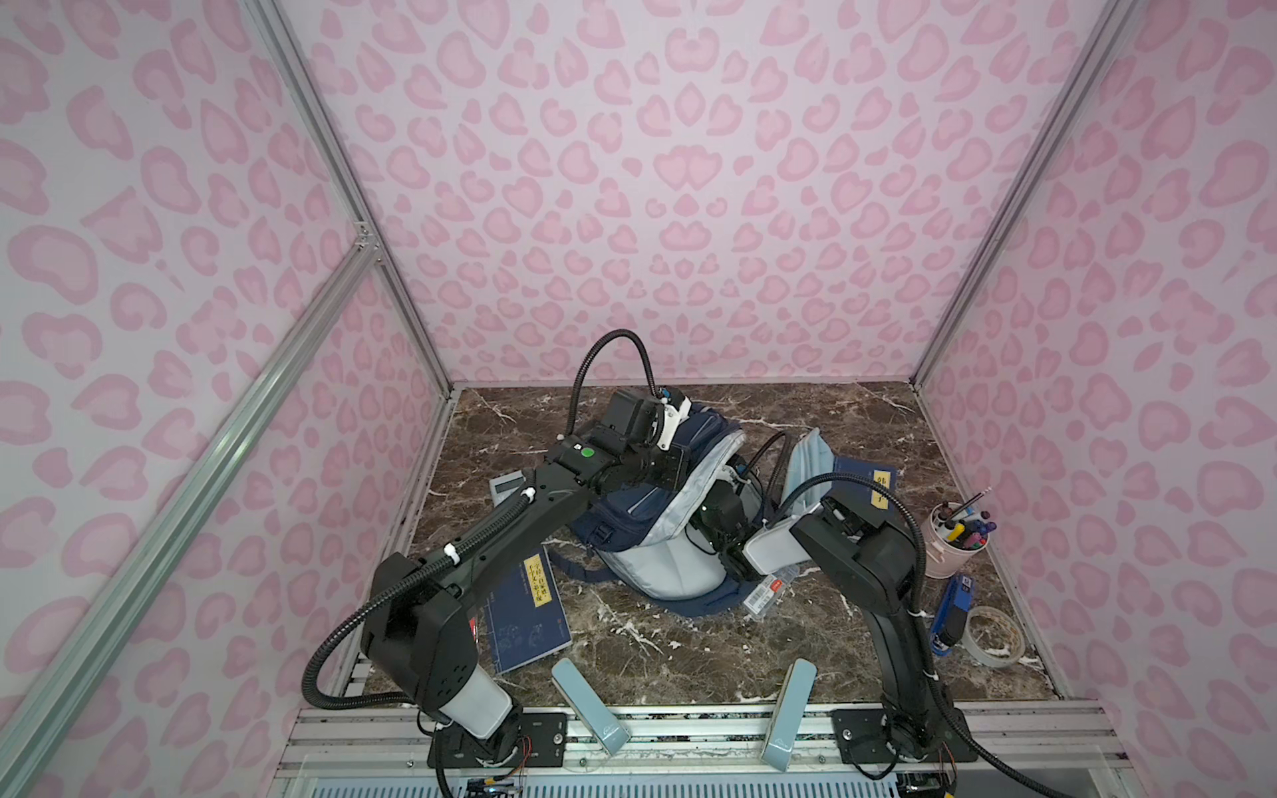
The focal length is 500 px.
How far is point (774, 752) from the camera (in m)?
0.70
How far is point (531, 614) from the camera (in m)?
0.87
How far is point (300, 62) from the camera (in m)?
0.74
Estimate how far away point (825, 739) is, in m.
0.76
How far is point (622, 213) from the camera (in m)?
0.95
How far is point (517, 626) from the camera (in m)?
0.85
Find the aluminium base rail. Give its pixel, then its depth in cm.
(701, 736), 76.5 cm
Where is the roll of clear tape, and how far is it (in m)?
(994, 637), 0.844 m
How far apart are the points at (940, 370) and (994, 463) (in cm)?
27.4
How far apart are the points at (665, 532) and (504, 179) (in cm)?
68.6
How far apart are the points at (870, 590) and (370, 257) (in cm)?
96.6
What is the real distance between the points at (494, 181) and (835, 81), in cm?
59.8
